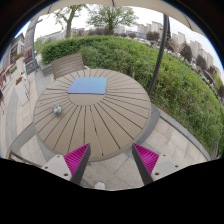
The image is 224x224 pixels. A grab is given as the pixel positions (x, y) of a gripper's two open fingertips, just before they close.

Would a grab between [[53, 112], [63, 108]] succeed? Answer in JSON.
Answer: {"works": true}

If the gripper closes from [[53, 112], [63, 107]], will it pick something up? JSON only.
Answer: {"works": true}

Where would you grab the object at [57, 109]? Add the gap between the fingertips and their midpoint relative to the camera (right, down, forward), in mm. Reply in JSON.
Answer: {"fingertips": [[52, 112], [63, 106]], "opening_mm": 71, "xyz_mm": [-301, -13, 420]}

